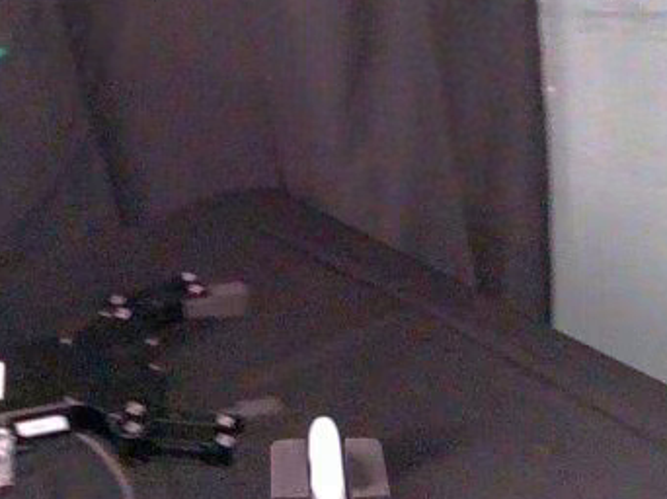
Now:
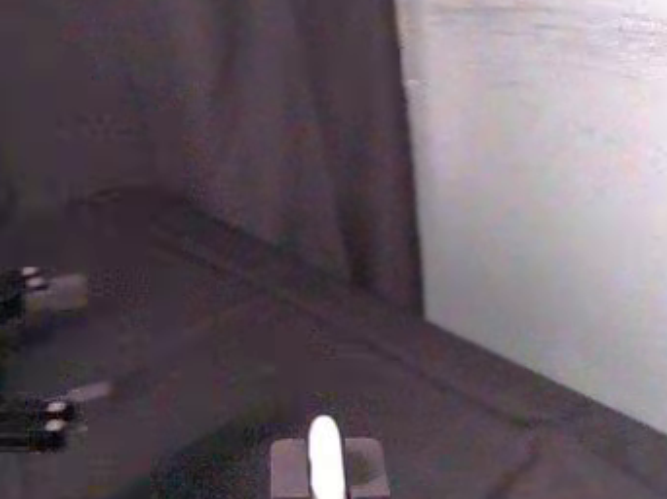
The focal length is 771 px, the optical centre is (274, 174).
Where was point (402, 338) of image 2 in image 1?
[562, 362]
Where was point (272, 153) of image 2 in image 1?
[399, 159]
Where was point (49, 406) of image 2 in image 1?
[217, 419]
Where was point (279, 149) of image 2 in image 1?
[407, 155]
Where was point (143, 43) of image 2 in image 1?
[274, 46]
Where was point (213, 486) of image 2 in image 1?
out of view
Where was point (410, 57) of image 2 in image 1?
[549, 63]
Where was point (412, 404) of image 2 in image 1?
[580, 435]
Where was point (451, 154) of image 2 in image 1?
[590, 166]
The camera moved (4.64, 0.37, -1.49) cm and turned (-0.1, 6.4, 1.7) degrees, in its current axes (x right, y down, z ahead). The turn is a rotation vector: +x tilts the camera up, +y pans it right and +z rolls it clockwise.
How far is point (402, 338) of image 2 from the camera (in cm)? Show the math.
Match in image 1: (562, 362)
Lens distortion: small
With the camera's turn undone = (562, 362) rotated by (0.1, -6.4, -1.7) degrees = (472, 347)
Disparity in x = 472 − 402 = 70 px
Pixels from centre = 472 − 274 = 198 px
Depth = (focal length × move right − pixels from centre × move ahead) / disparity = (771 × 4.64 − 198 × (-1.49)) / 70 = (3577.44 − (-295.02)) / 70 = 3872.46 / 70 = 55.3 cm
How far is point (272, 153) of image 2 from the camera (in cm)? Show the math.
Match in image 1: (399, 159)
Lens distortion: small
With the camera's turn undone = (399, 159) rotated by (0.1, -6.4, -1.7) degrees = (311, 155)
Disparity in x = 311 − 272 = 39 px
Pixels from centre = 311 − 274 = 37 px
Depth = (focal length × move right − pixels from centre × move ahead) / disparity = (771 × 4.64 − 37 × (-1.49)) / 39 = (3577.44 − (-55.13)) / 39 = 3632.57 / 39 = 93.1 cm
